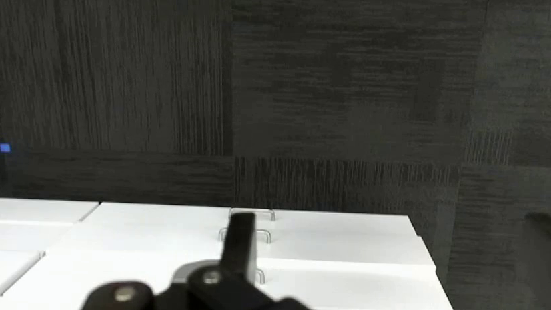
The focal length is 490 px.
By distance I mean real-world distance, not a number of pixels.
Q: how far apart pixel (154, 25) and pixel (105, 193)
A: 0.47 m
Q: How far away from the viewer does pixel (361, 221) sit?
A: 1.19 m
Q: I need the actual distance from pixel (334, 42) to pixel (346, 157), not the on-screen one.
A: 0.29 m
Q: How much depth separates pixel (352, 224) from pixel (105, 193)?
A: 0.18 m
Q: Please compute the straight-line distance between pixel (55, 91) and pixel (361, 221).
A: 0.83 m
